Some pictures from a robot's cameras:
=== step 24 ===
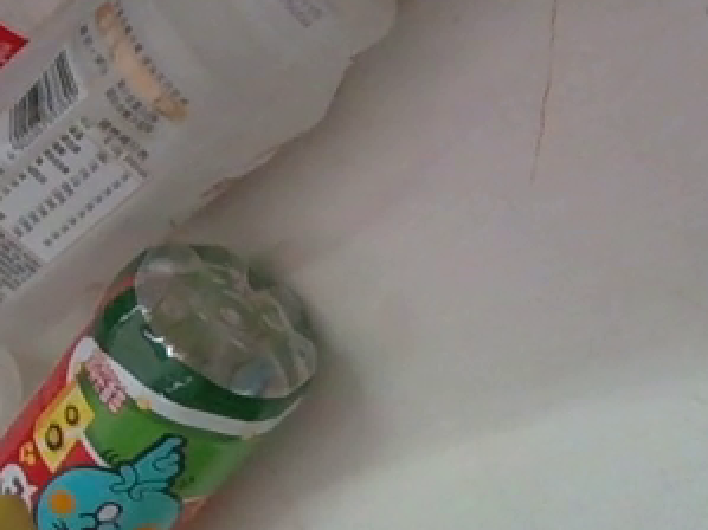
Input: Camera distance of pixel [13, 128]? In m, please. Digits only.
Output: 0.263
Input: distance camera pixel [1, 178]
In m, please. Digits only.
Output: 0.268
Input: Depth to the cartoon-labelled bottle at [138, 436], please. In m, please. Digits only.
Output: 0.257
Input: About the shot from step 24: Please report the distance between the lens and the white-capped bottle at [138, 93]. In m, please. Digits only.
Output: 0.242
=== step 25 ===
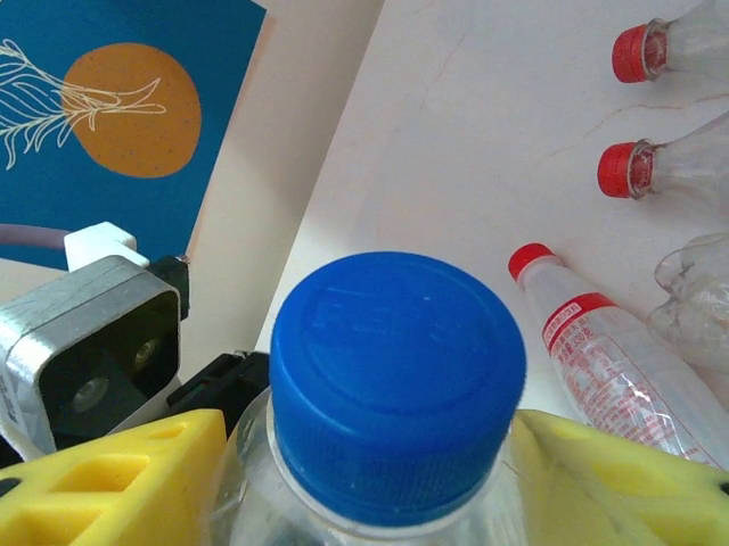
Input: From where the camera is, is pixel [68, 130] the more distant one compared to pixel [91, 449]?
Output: yes
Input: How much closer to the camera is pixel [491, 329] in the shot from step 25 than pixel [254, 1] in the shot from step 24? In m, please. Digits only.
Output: 0.159
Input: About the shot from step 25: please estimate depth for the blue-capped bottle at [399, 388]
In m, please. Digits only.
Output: 0.062
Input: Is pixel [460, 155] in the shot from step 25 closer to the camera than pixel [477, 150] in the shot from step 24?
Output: no
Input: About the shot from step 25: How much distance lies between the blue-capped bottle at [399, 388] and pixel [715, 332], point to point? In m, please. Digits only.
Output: 0.187
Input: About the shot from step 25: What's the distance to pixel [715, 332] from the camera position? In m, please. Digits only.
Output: 0.184
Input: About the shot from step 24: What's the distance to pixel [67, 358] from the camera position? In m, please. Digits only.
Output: 0.272
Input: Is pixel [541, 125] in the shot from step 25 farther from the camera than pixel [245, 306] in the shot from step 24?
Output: yes
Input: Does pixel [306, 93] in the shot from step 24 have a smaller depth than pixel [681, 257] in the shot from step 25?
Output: no
